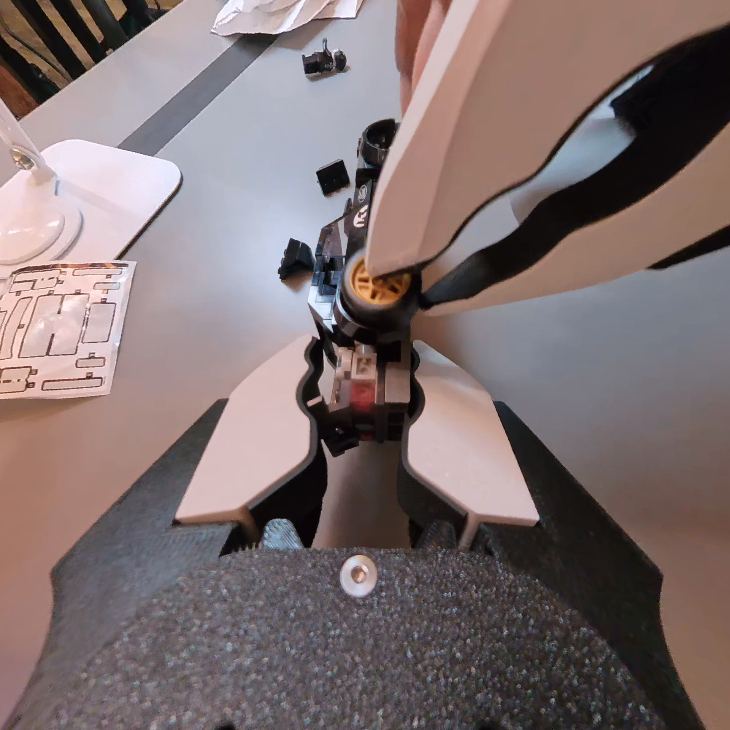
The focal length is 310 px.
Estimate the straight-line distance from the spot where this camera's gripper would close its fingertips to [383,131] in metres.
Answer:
0.105

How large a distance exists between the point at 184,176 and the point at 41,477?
25.1 centimetres

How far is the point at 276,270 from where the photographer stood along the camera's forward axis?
220mm

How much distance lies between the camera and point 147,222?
0.250m

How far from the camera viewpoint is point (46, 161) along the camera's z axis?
11.45 inches

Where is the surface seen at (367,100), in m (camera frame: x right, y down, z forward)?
(0.002, -0.246, 0.285)

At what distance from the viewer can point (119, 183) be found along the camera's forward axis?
27.0 centimetres

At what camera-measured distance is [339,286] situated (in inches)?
3.79

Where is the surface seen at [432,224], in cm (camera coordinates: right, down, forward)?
(1.4, -3.0, 6.4)

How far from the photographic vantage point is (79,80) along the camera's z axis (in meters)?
0.355

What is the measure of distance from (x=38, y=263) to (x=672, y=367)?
43.0cm

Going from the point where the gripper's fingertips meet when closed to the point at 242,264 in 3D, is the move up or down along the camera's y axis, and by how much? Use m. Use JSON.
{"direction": "up", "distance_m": 0.065}

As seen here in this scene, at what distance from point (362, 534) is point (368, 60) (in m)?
0.422

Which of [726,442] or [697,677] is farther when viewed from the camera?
[726,442]

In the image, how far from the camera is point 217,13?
0.385 metres

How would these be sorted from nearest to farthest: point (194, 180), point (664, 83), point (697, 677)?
1. point (664, 83)
2. point (697, 677)
3. point (194, 180)

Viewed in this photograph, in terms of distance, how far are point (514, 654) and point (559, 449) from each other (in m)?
0.140

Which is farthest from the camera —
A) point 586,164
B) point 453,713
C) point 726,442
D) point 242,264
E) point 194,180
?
point 194,180

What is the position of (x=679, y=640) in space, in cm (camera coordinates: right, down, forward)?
(12.8, 11.2, 12.5)

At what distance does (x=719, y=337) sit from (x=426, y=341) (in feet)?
0.525

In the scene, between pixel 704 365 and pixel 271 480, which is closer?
pixel 271 480

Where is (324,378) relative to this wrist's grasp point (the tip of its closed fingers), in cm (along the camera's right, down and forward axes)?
(-2.3, 1.7, 4.1)

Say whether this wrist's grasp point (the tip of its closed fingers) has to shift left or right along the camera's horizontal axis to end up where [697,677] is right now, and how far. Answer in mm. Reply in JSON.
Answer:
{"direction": "right", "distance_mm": 132}

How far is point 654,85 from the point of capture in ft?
0.211

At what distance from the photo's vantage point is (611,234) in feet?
0.224

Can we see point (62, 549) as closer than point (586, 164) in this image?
No

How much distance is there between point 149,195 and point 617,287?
357 millimetres
